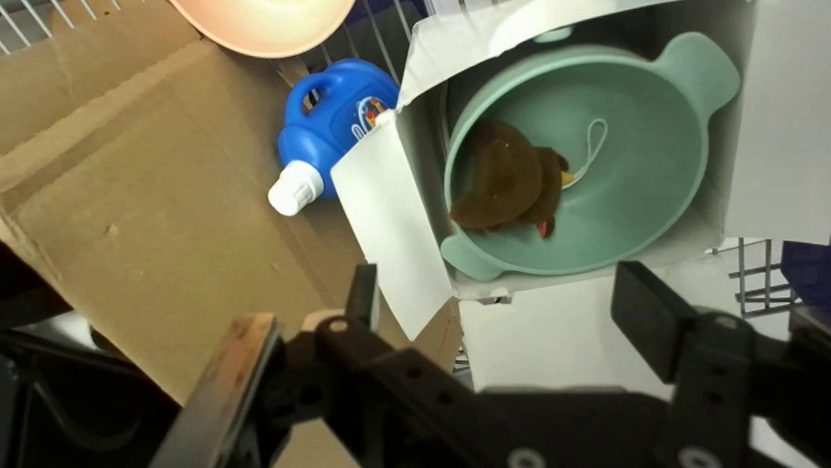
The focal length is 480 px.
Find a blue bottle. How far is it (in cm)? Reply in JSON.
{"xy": [334, 123], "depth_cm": 28.2}
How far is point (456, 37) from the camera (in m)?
0.24
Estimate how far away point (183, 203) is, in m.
0.23
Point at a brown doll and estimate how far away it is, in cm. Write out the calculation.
Pixel: (503, 175)
Edge pixels: (470, 173), (561, 189)
Size in the image = sqrt((561 - 470)^2 + (189 - 173)^2) = 92 px
True size ≈ 4.9 cm
Depth = focal length * true size / size in the image = 480 * 4.9 / 92 = 25.6 cm
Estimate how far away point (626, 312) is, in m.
0.16
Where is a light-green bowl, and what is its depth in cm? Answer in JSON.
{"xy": [630, 195], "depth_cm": 24.6}
